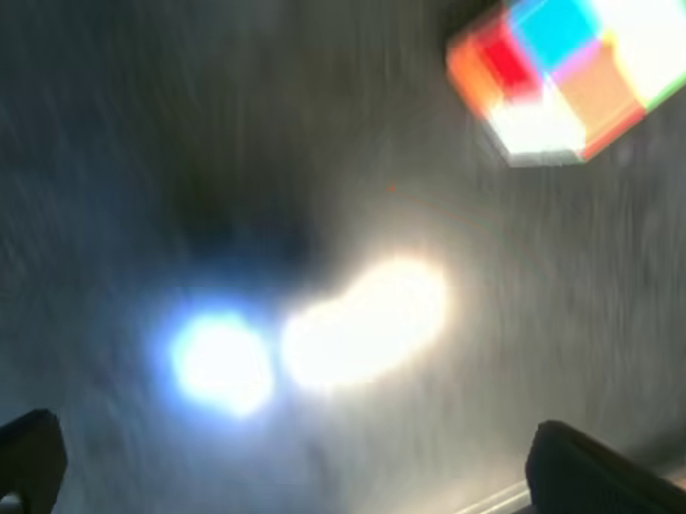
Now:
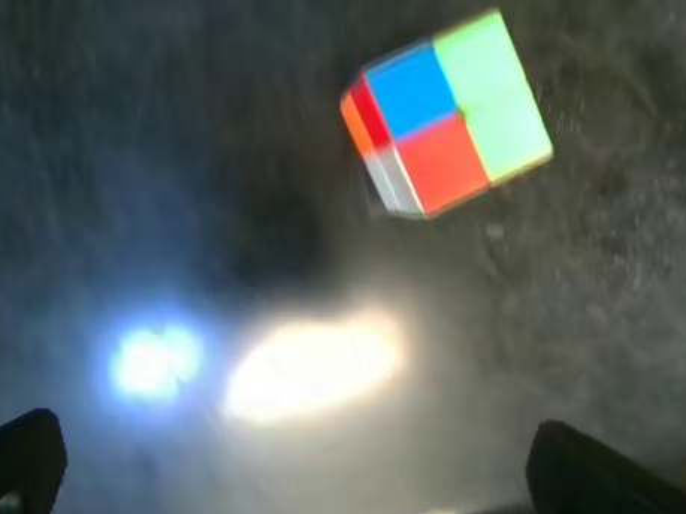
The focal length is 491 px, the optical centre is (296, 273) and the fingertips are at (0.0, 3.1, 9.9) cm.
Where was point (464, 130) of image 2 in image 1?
[611, 57]
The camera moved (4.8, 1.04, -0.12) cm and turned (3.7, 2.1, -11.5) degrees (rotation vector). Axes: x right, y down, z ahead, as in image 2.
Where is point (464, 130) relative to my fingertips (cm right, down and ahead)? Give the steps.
Match in image 1: (611, 57)
Lens distortion: small
With the camera's turn undone = (611, 57) rotated by (-3.7, -2.1, 11.5) degrees = (612, 160)
Shift in x = 612 − 464 = 148 px
Pixels from centre = 612 − 296 = 316 px
Depth = (focal length × move right − pixels from centre × move ahead) / shift = (491 × 4.8 − 316 × (-0.12)) / 148 = (2356.8 − (-37.92)) / 148 = 2394.72 / 148 = 16.2 cm
Right of the camera = (x − centre x) × depth / focal length = (464 − 296) × 16.2 / 491 = 5.5 cm
Down from the camera = (y − centre y) × depth / focal length = (130 − 273) × 16.2 / 491 = -4.7 cm
Offset = (right, down, depth) − fingertips = (5.5, -4.7, 16.2) − (0.0, 3.1, 9.9) = (5.5, -7.8, 6.3) cm
Between the fingers? no
